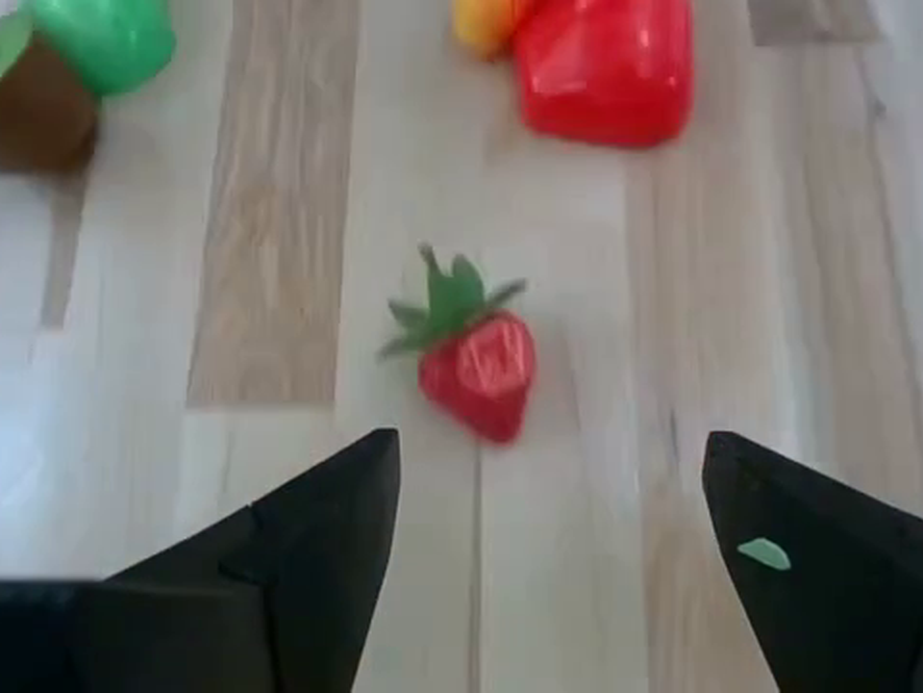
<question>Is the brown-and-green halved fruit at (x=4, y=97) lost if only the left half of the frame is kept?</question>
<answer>no</answer>
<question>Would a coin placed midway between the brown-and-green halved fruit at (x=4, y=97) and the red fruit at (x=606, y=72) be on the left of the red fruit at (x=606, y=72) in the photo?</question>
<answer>yes</answer>
